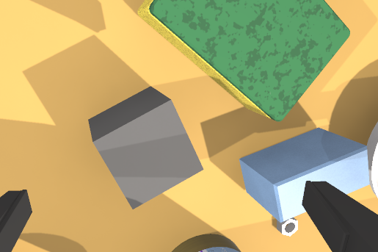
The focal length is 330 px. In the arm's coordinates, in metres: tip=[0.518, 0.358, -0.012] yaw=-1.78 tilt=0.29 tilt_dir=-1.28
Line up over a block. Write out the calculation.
Block: pixel (144, 145)
Where the gripper would land: (144, 162)
Gap right in the picture ≈ 0.000 m
Gap up in the picture ≈ 0.008 m
Picture right, in the arm's axes = (cos(yaw), sin(yaw)) = (cos(-1.78), sin(-1.78)) = (-0.208, -0.978)
Picture up, in the arm's axes = (-sin(yaw), cos(yaw)) = (0.978, -0.208)
Move = gap right × picture right + gap up × picture up = 0.000 × (-0.208, -0.978) + 0.008 × (0.978, -0.208) = (0.008, -0.002) m
Goal = tip + move = (0.518, 0.358) + (0.008, -0.002) = (0.526, 0.356) m
Distance to move = √(0.008² + (-0.002)²) = 0.008 m
Lined up to begin with (within 0.02 m)? 0.008 < 0.02, so yes
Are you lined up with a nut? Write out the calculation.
Nut: pixel (288, 228)
Where the gripper would land: (144, 162)
Gap right in the picture ≈ 0.113 m
Gap up in the picture ≈ -0.084 m
Picture right, in the arm's axes = (cos(yaw), sin(yaw)) = (cos(-1.78), sin(-1.78)) = (-0.208, -0.978)
Picture up, in the arm's axes = (-sin(yaw), cos(yaw)) = (0.978, -0.208)
Move = gap right × picture right + gap up × picture up = 0.113 × (-0.208, -0.978) + (-0.084) × (0.978, -0.208) = (-0.106, -0.093) m
Goal = tip + move = (0.518, 0.358) + (-0.106, -0.093) = (0.412, 0.265) m
Distance to move = √((-0.106)² + (-0.093)²) = 0.141 m
Lined up (within 0.02 m)? 0.141 ≥ 0.02, so no
